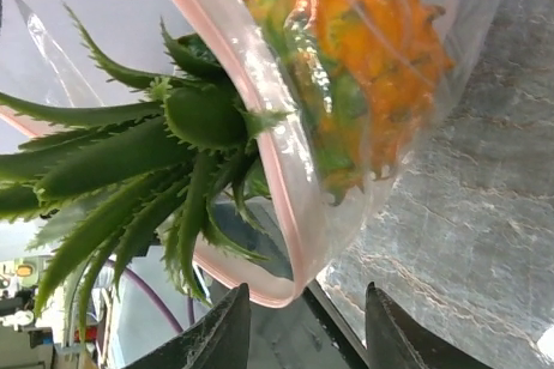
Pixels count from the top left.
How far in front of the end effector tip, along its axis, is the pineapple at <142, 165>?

The gripper's remaining advance to be level with the pineapple at <142, 165> is 3.3 cm.

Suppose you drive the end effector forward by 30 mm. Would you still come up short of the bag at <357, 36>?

yes

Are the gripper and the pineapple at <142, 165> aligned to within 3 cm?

no

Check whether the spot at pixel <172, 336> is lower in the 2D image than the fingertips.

Yes.

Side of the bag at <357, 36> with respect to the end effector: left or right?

The bag at <357, 36> is positioned to the gripper's right.

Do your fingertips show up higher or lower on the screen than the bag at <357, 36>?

The fingertips are lower in the photo.

